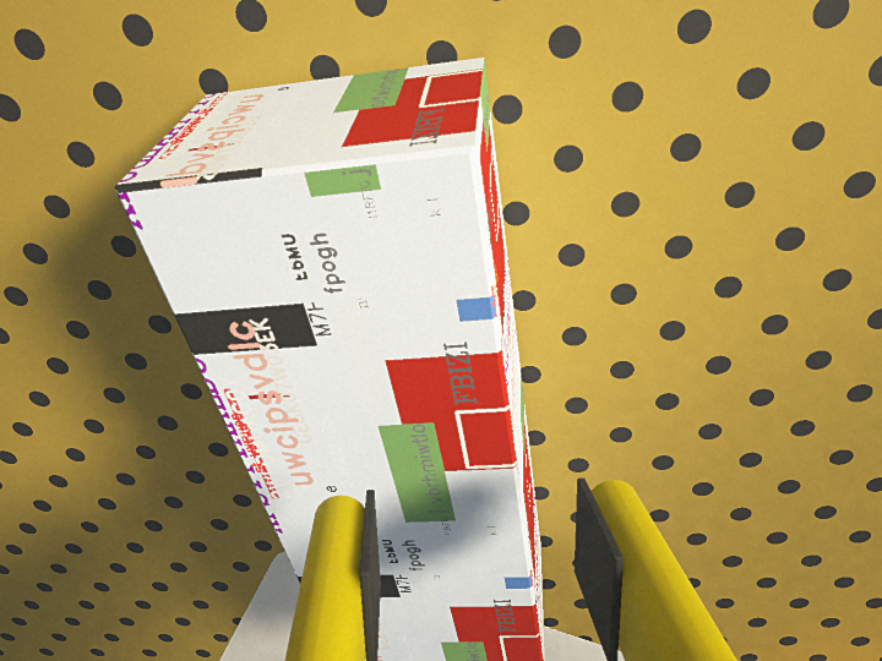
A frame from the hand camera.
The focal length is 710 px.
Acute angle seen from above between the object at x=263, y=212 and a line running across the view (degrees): 81
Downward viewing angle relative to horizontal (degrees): 52
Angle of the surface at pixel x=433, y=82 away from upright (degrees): 0
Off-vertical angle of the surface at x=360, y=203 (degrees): 90
